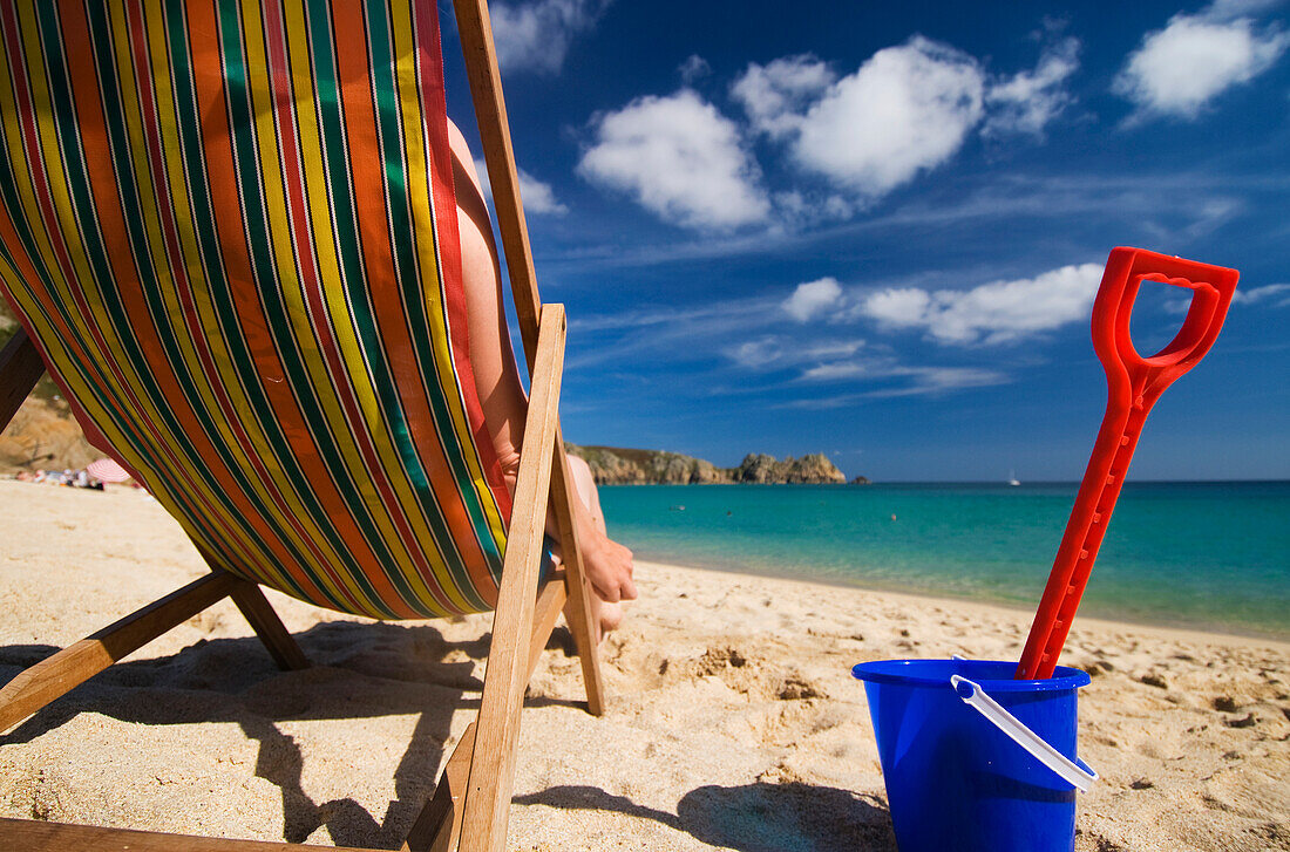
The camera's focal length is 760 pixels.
the white bucket handle depth from viewpoint (millimetres): 640
